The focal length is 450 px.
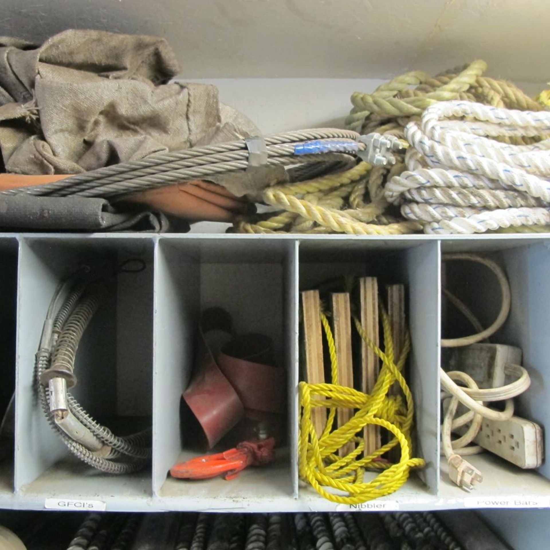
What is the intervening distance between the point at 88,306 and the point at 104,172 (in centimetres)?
31

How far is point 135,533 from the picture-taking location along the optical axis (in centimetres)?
94

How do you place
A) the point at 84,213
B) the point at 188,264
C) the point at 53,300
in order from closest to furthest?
the point at 84,213 < the point at 53,300 < the point at 188,264

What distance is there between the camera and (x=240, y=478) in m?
0.82

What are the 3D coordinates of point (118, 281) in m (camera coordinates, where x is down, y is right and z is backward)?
(0.02, -0.40, -1.17)

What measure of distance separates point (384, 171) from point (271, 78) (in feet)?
1.51

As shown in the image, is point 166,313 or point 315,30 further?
point 315,30

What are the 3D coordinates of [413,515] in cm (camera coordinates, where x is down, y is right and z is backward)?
(53, 30, -100)

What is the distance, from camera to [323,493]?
72 centimetres

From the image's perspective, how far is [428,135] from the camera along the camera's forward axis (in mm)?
801

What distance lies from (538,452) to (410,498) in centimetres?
25

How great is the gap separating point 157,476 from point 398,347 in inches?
18.9

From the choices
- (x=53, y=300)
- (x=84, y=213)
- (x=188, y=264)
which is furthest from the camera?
(x=188, y=264)

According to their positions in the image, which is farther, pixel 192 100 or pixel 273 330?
pixel 273 330

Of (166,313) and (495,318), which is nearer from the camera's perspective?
(166,313)

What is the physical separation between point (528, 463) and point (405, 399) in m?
0.23

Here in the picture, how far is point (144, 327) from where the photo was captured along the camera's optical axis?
1173mm

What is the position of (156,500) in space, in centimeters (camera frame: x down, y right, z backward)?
(36, -19, -74)

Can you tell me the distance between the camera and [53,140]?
2.74 feet

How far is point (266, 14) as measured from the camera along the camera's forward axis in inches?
35.6

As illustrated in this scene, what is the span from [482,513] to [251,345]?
0.66m

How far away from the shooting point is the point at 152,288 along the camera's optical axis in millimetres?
1182

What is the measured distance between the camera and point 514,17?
0.92 metres
